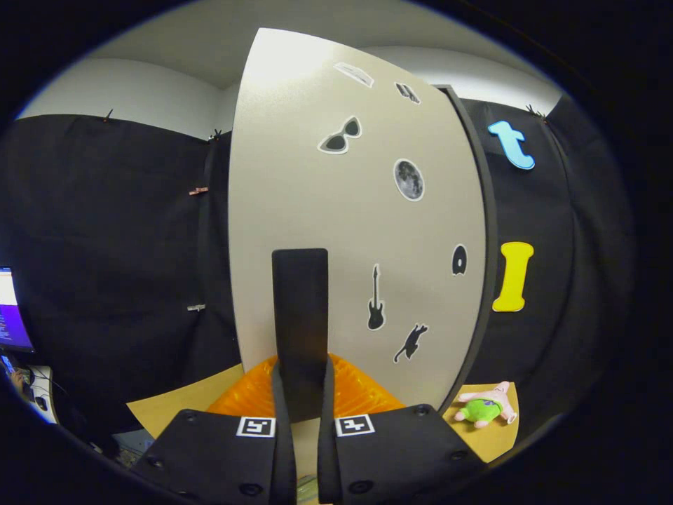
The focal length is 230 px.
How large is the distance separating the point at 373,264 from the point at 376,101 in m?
0.141

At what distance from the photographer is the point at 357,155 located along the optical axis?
13.7 cm

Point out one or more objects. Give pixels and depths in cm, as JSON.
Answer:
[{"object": "sticker-covered white cabinet door", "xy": [299, 175], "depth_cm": 12.8}]

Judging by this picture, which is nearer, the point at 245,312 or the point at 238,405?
the point at 238,405

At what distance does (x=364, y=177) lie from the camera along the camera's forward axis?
0.138 metres

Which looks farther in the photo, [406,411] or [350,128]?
[350,128]

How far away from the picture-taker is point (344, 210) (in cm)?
13.6

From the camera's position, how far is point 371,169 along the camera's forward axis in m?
0.139

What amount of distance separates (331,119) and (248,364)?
0.613 ft

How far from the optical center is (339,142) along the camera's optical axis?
5.28 inches

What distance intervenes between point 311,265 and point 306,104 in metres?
0.127

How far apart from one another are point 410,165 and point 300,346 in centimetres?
14.5

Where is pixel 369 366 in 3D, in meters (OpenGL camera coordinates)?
(0.026, -0.091, -0.142)

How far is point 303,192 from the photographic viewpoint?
12.9 cm

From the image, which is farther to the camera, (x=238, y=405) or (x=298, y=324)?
(x=298, y=324)

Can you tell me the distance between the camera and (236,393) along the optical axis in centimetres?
7.7

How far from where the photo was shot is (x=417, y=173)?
14.4cm

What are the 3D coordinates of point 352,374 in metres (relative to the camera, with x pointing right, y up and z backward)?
(0.010, -0.069, -0.100)
